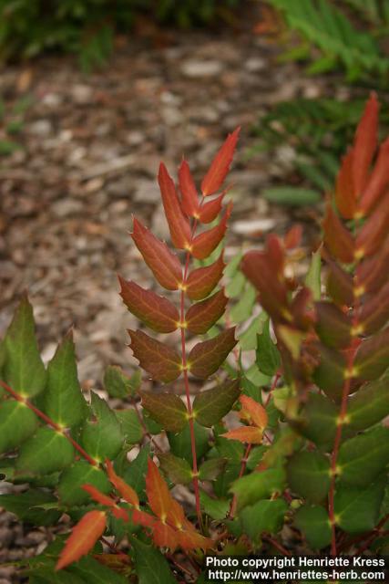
1. What gripper opening do I need for the green leaflet at (64, 387)?
(A) 3 cm (B) 2 cm
(B)
2. Please, the length of the red leaflet at (365, 144)?
(A) 13 cm (B) 3 cm (C) 5 cm (D) 8 cm
(C)
3. real length of the green leaflet at (64, 387)?
(A) 5 cm (B) 8 cm (C) 3 cm
(A)
4. Of the red leaflet at (365, 144) and the green leaflet at (64, 387), which is a longer way from the camera?
(A) the red leaflet (B) the green leaflet
(B)
